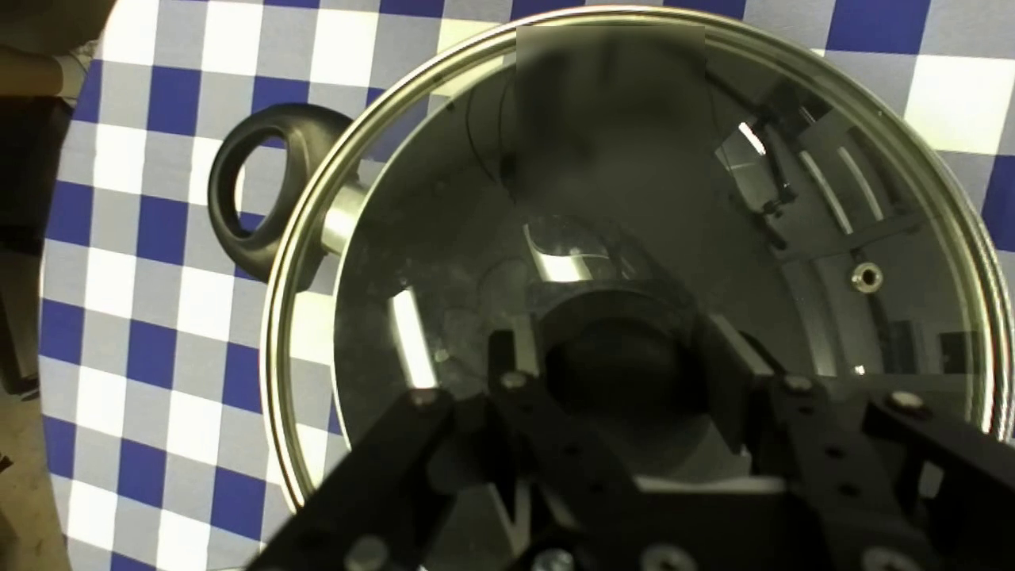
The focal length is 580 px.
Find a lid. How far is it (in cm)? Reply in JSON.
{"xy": [660, 163], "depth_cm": 20.8}
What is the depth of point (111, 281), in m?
0.423
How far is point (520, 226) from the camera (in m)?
0.215
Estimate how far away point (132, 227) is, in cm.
41.5
